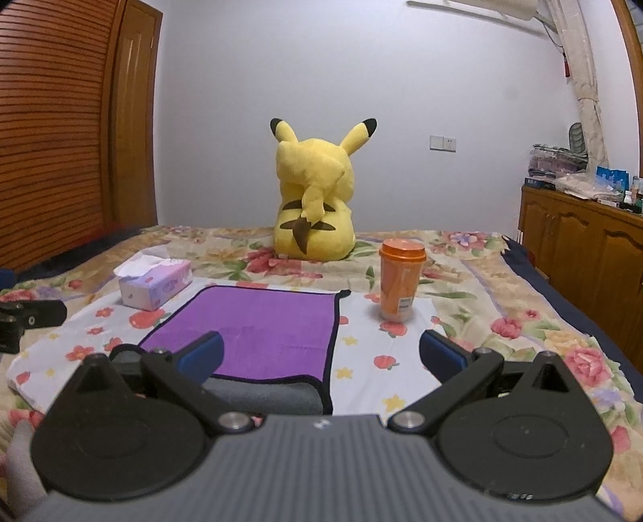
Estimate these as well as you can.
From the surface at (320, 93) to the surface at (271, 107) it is 32 cm.
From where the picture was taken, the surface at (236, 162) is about 184 cm away.
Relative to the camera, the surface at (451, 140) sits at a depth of 163 cm.
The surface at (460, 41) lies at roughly 138 cm from the camera.
